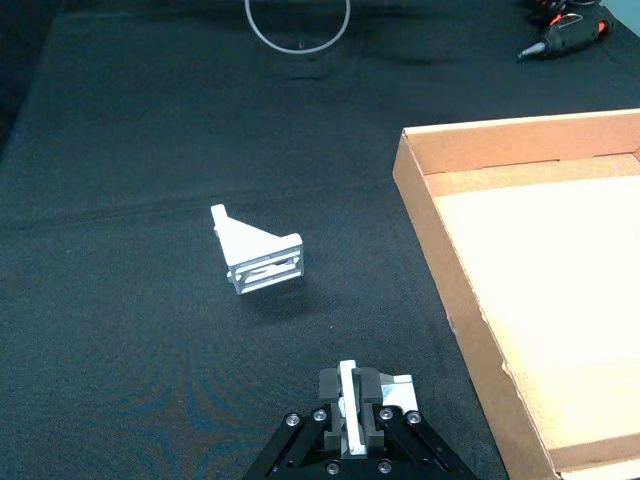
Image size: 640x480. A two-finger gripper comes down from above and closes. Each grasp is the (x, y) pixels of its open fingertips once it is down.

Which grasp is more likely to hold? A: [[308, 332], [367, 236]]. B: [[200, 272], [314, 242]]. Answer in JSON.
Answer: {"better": "B", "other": "misses"}

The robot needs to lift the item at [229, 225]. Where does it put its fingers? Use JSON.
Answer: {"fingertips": [[245, 214], [279, 316]]}

